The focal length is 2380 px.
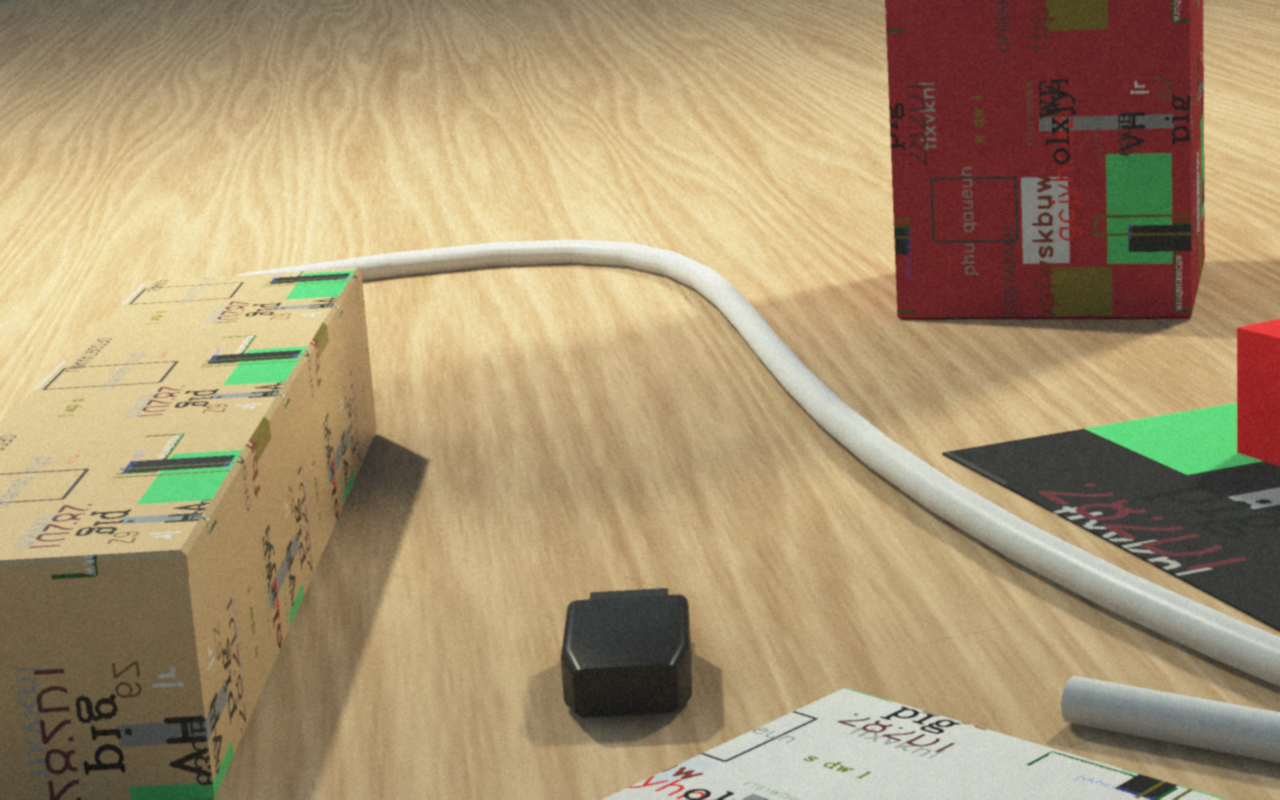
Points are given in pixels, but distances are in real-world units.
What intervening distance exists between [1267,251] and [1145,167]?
0.091 meters

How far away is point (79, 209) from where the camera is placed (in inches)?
32.64

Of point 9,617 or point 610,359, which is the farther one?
point 610,359

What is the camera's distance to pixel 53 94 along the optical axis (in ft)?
3.861

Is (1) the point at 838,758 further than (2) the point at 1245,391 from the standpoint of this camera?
No

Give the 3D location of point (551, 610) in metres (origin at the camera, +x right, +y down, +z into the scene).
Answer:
(-0.015, 0.035, 0.396)

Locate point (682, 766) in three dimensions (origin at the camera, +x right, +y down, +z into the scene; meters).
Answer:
(0.005, 0.047, 0.307)

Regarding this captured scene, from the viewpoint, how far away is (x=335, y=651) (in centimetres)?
38.3

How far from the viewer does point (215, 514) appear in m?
0.340

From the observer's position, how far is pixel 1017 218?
56.9cm

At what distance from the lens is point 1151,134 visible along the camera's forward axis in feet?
1.821

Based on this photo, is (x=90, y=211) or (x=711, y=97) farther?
(x=711, y=97)

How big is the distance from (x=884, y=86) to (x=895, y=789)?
733 mm

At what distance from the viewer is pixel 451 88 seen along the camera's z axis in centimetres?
109.5

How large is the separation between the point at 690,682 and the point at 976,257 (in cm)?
24.7

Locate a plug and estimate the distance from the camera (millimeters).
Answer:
[627, 653], 348 millimeters

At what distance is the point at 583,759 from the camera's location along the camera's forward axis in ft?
1.098

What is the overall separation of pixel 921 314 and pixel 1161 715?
26.5cm
